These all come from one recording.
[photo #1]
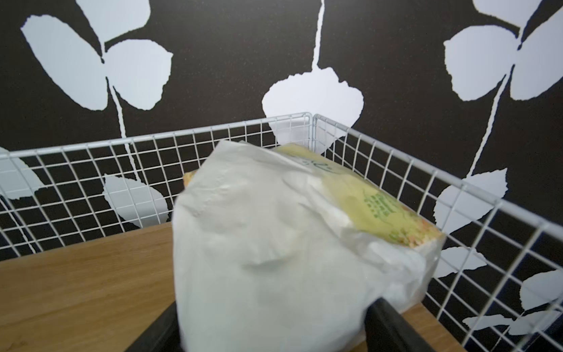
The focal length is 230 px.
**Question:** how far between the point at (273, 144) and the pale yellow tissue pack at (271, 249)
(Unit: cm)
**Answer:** 19.2

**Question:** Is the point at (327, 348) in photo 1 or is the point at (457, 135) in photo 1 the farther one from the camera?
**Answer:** point at (457, 135) in photo 1

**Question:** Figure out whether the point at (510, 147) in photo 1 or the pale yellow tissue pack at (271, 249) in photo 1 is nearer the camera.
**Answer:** pale yellow tissue pack at (271, 249) in photo 1

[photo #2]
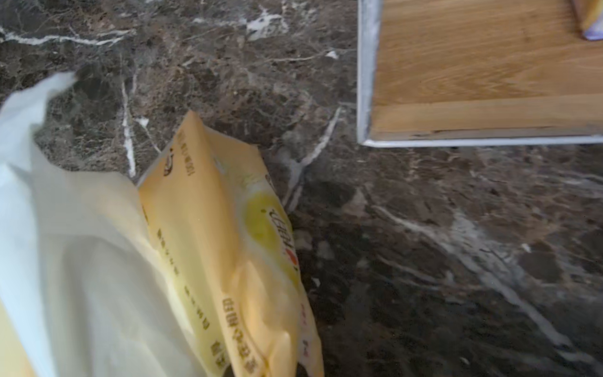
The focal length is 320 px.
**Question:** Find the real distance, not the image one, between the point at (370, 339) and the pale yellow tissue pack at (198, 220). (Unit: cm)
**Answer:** 10.6

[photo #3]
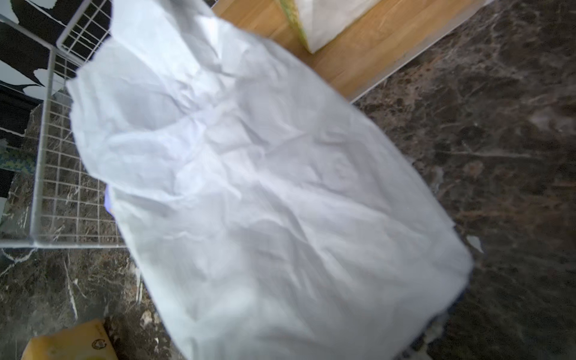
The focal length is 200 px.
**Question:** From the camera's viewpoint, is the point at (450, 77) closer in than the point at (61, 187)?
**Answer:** Yes.

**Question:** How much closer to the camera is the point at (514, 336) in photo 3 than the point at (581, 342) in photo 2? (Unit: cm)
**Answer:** 6.0

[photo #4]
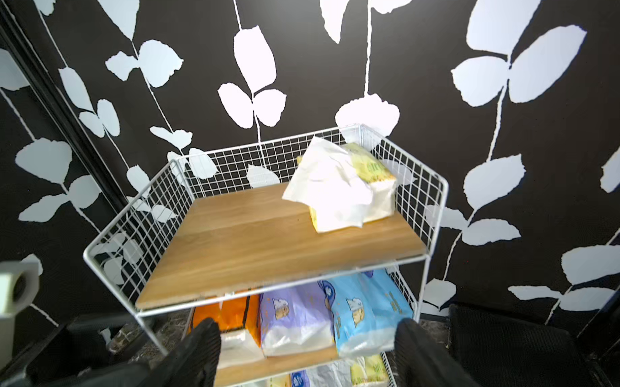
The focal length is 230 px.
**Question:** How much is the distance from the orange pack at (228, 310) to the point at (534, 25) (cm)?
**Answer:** 52.4

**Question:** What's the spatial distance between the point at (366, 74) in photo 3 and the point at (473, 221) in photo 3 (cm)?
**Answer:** 10.1

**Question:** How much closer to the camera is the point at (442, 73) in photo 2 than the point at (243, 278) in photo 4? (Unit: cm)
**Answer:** 3.3

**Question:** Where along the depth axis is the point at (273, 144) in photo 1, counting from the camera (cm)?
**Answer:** 26.6

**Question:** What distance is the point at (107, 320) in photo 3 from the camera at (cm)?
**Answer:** 21.1

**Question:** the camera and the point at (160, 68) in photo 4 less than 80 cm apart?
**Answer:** Yes.

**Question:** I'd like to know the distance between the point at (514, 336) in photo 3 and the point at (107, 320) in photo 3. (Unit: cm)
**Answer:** 32.2

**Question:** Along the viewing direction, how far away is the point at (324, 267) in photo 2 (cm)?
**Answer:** 17.3

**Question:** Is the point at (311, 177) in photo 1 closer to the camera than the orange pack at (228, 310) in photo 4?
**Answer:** Yes.

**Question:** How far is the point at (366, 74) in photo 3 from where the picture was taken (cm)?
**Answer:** 13.4

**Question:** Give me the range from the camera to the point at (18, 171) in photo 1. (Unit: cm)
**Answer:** 27.7

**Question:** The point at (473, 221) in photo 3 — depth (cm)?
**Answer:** 10.5

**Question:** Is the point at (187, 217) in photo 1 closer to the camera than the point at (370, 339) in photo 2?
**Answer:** Yes.

